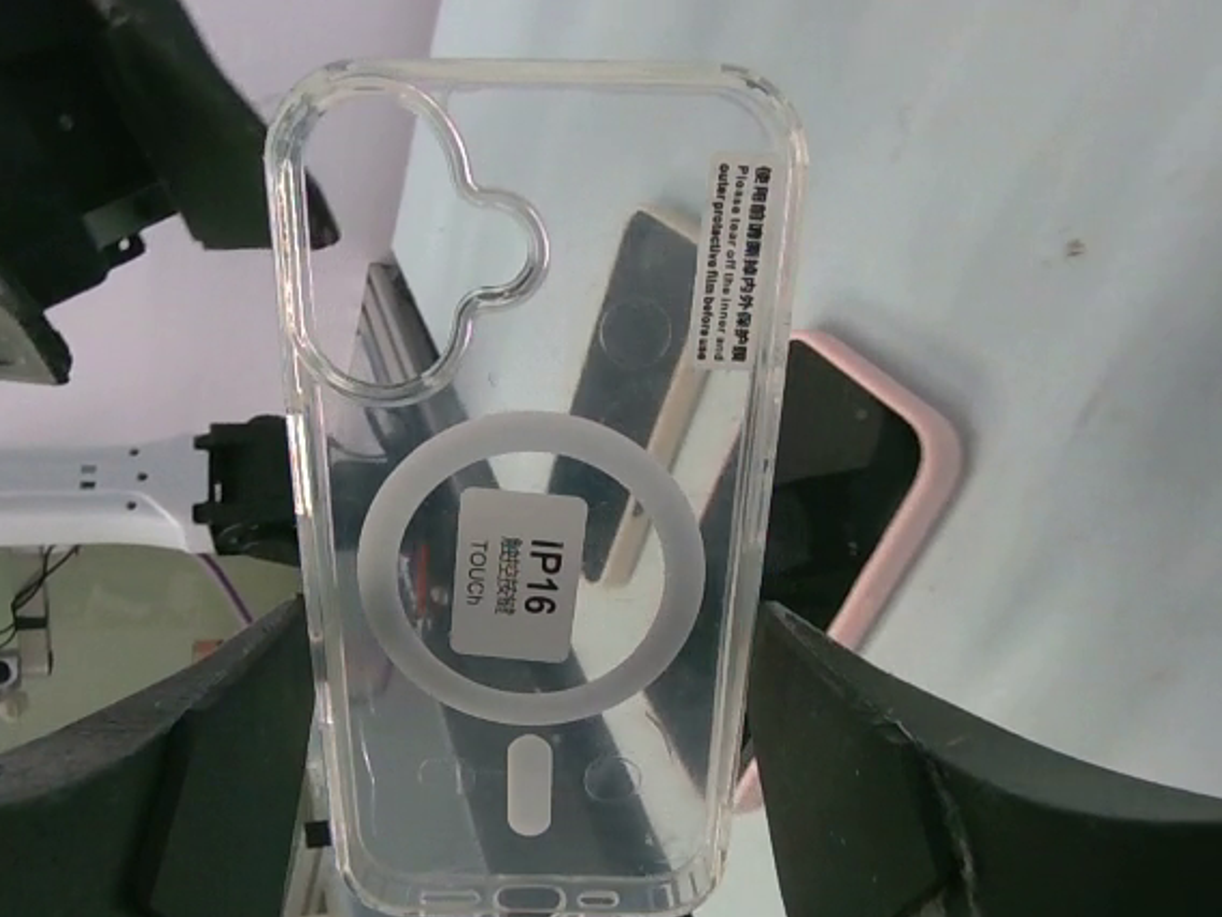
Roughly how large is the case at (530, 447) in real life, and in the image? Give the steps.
Actual span ≈ 13.6 cm
Endpoints: (522, 915), (537, 63)
Span in the image = √((537 - 522)² + (915 - 63)²) = 852 px
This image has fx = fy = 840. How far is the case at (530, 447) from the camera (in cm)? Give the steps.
Depth = focal length × actual span / span in the image = 840 × 13.6 / 852 = 13.4 cm
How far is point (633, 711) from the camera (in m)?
0.140
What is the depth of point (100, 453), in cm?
50.0
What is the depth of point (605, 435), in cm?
12.7
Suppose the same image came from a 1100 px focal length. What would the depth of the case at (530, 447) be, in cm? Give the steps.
Depth = focal length × actual span / span in the image = 1100 × 13.6 / 852 = 17.6 cm
